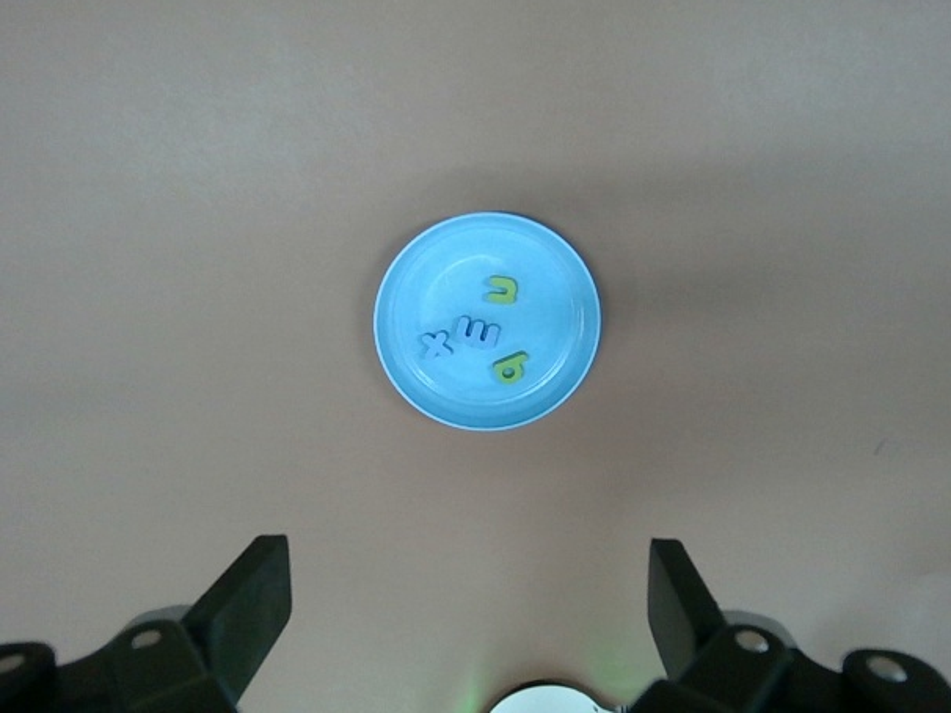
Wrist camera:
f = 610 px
Input: Approach-axis distance from fingertips to the blue plate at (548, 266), please. Tell me briefly.
Output: Estimated 392 millimetres.
Input: Relative to my gripper, is the blue plate on the left or the right? Tell me briefly.
Output: Right.
